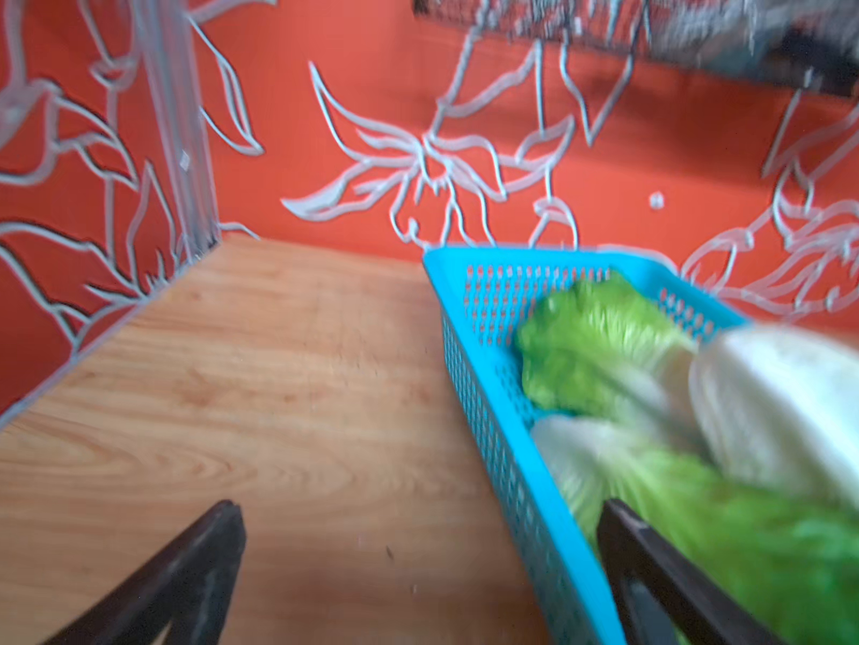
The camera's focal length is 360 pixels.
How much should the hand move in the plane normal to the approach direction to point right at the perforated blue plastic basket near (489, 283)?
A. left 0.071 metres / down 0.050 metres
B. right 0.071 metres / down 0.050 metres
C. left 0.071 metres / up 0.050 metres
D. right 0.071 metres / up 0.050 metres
B
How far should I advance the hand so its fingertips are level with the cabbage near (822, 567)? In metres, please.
0.008 metres
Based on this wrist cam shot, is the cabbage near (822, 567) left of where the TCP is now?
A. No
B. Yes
A
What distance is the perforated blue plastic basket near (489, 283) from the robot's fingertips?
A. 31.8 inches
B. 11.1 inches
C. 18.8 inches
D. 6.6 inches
B
